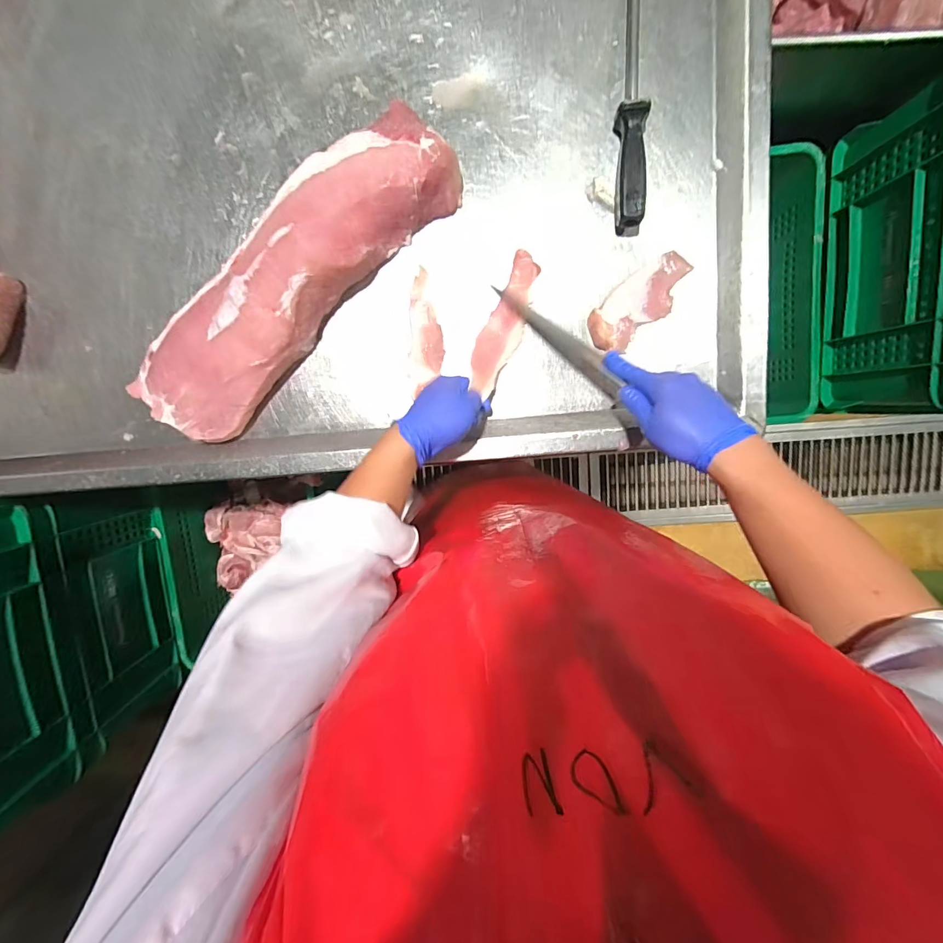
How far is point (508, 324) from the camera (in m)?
0.506
